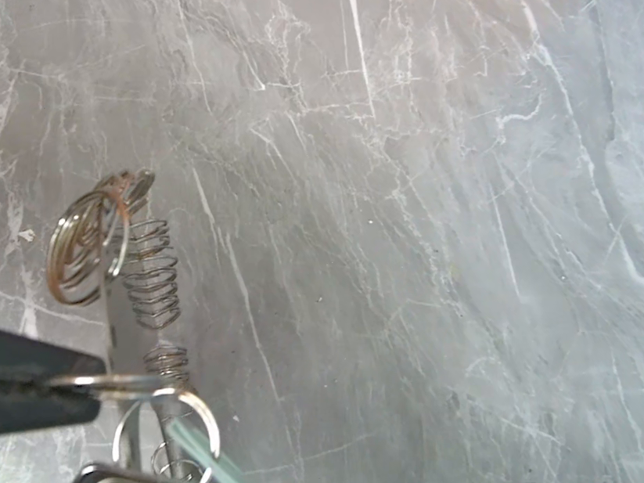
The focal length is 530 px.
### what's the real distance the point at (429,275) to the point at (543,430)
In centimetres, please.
9.2

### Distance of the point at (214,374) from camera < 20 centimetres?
Nope

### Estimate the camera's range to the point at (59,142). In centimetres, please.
27.5

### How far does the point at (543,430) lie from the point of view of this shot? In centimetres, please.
28.5

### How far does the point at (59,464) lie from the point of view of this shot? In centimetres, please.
23.1

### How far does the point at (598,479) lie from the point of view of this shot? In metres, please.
0.284

